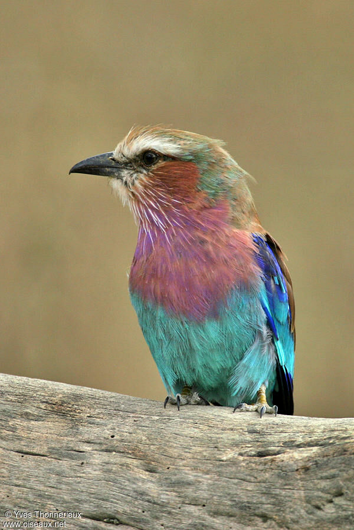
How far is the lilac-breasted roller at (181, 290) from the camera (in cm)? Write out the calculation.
Opposite edges: (143, 128), (261, 417)
Real size ~ 18.1 cm
Apparent size = sqrt((261 - 143)**2 + (417 - 128)**2) = 312 px
Focal length ~ 7780 px
Depth = focal length * real size / apparent size = 7780 * 18.1 / 312 = 451.3 cm
